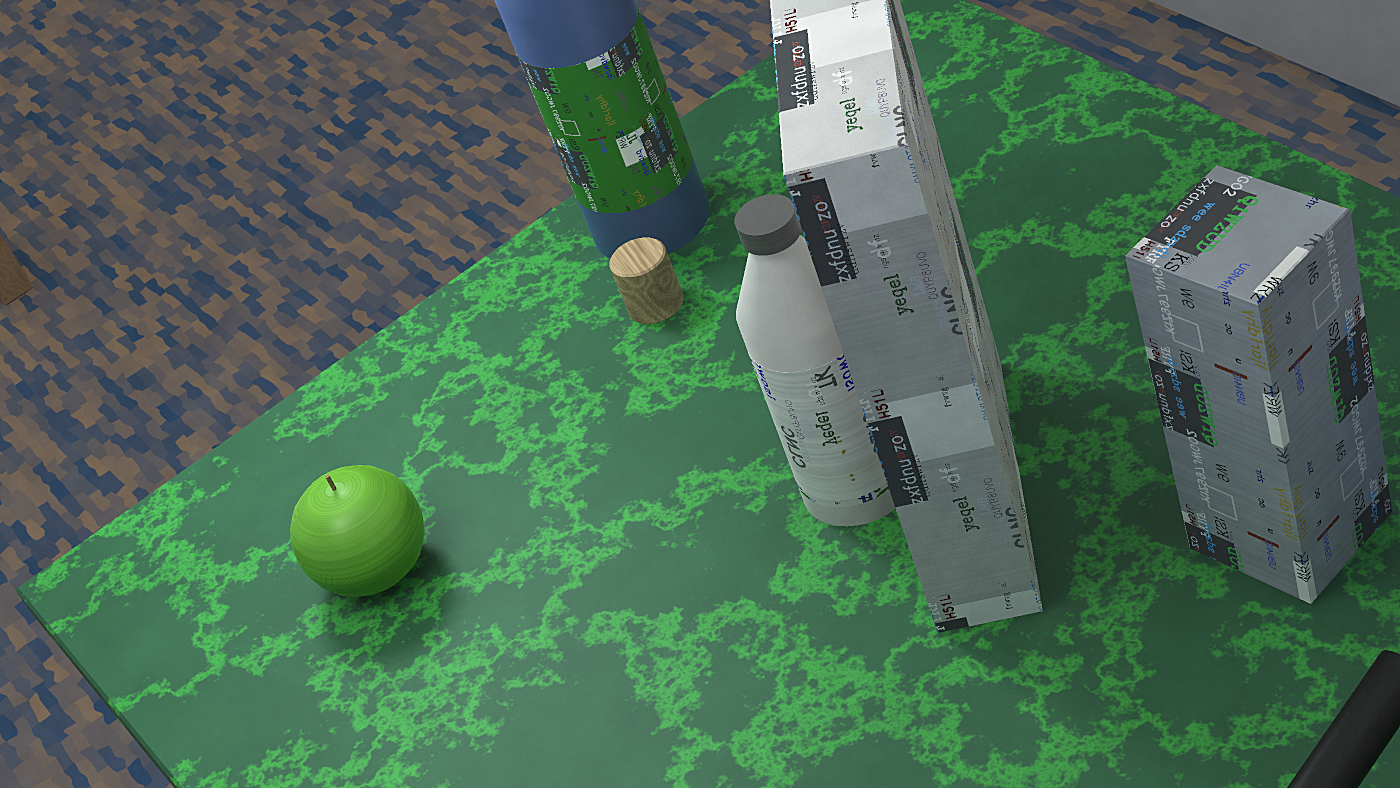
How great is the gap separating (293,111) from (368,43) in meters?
0.161

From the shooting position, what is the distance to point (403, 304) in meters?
3.007

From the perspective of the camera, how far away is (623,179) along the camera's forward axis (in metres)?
1.439

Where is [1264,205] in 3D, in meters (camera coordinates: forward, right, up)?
(1.063, 0.248, 0.083)

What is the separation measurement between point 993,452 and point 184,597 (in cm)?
51.1

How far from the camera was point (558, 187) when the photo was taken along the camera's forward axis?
309.1cm

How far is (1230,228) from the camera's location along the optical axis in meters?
1.058

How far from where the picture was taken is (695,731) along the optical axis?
120.0 cm

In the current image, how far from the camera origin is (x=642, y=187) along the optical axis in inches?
56.88

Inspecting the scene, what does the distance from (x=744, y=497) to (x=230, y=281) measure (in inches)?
77.03

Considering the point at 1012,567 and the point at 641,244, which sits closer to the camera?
the point at 1012,567

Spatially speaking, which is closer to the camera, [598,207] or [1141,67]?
[598,207]

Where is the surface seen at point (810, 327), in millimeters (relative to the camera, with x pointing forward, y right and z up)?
(1181, 54, 32)

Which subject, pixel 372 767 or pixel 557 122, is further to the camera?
pixel 557 122

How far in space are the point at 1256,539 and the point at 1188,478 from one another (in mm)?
42

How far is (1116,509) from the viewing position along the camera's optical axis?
1.226 m

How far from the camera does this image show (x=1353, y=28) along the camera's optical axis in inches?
106.97
